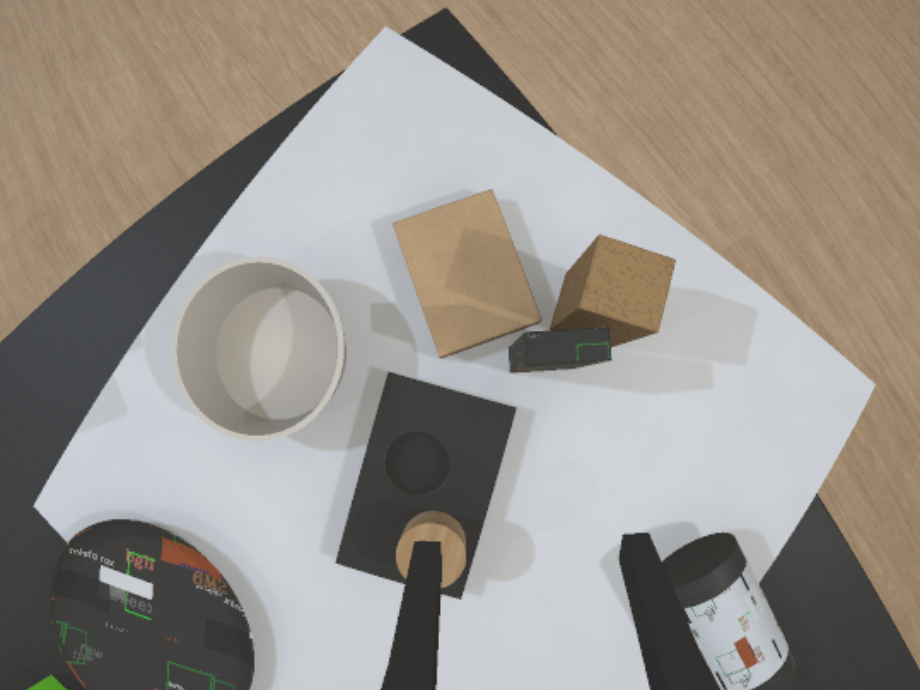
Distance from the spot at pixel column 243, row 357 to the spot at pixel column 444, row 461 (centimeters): 13.8 centimeters
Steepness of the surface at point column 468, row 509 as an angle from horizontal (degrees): 0°
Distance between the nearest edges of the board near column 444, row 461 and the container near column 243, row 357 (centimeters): 2.5 centimeters
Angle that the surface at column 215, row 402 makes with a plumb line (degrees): 9°
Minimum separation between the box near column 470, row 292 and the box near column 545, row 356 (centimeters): 0.7 centimeters
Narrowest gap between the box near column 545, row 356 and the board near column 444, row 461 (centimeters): 1.9 centimeters
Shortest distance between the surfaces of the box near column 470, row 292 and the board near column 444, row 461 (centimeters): 1.6 centimeters
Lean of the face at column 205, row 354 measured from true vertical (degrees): 10°
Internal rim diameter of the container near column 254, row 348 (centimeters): 9.5 centimeters
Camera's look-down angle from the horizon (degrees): 86°
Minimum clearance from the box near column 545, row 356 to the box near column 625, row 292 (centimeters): 0.4 centimeters
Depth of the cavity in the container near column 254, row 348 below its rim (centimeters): 4.3 centimeters
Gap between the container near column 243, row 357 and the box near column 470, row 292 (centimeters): 4.6 centimeters
